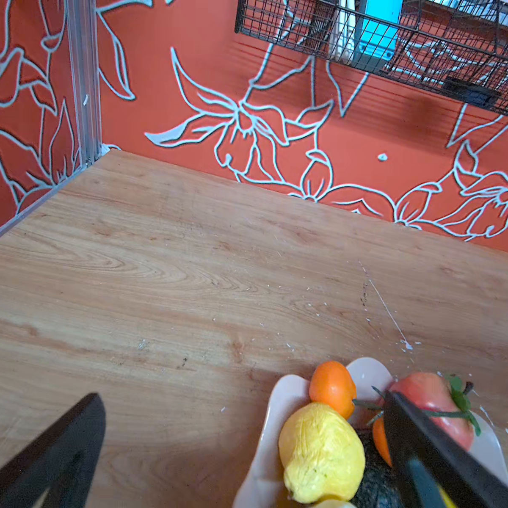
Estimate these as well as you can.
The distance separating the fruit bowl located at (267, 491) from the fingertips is 15 cm.
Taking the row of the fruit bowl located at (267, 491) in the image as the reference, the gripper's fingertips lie above it.
